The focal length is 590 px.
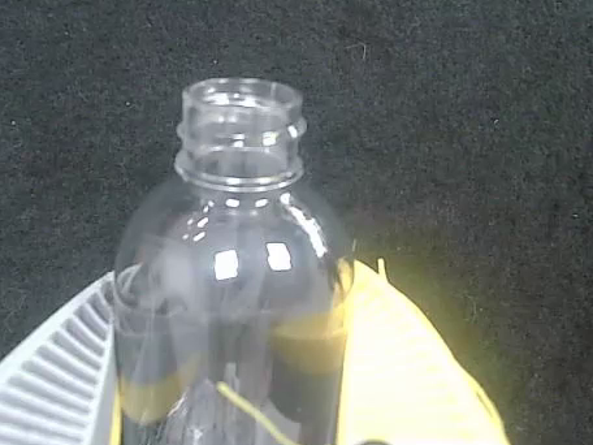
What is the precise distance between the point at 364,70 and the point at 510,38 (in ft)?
0.20

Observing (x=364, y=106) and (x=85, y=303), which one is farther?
(x=364, y=106)

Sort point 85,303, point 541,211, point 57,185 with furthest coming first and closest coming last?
point 541,211
point 57,185
point 85,303

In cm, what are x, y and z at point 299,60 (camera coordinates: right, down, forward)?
(0.1, -5.4, 19.6)

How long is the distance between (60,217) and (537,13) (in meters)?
0.19

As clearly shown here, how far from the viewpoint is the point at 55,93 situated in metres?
0.17

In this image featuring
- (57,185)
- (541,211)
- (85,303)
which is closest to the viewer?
(85,303)

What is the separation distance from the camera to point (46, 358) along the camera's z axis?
3.80 inches

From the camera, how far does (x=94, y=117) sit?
0.17 metres

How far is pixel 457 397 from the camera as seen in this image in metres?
0.10

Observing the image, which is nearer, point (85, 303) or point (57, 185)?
point (85, 303)

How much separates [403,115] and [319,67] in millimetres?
33

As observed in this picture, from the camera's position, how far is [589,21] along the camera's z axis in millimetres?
236

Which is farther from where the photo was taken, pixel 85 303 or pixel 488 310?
pixel 488 310

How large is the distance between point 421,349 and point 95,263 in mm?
98

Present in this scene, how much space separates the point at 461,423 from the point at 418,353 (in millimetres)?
17

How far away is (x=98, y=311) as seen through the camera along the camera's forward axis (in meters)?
0.11

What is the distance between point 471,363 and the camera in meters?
0.20

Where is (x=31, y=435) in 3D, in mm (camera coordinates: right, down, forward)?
(-38, 30, 82)

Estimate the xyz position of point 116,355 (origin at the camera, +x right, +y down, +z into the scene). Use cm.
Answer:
(-3.2, 2.4, 10.4)

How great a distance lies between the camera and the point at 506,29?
22.3 centimetres

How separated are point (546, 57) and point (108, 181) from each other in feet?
0.54

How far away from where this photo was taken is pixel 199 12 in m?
0.19
